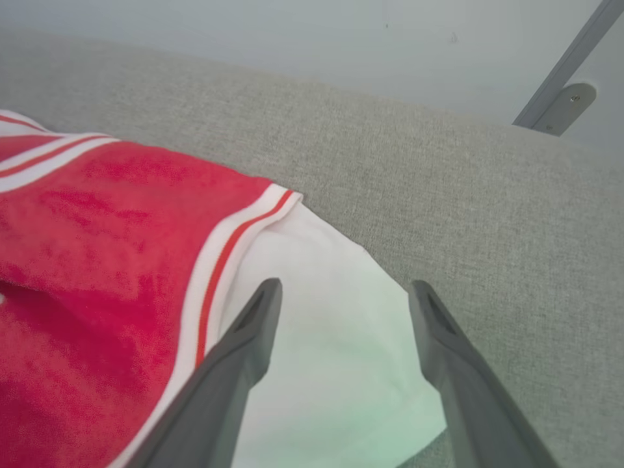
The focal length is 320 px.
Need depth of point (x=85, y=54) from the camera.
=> 24.5 centimeters
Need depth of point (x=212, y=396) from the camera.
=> 7.0 centimeters
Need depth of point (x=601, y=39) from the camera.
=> 30.6 centimeters
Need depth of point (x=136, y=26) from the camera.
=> 34.6 centimeters
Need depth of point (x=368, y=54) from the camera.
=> 32.2 centimeters
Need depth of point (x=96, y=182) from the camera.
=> 17.5 centimeters
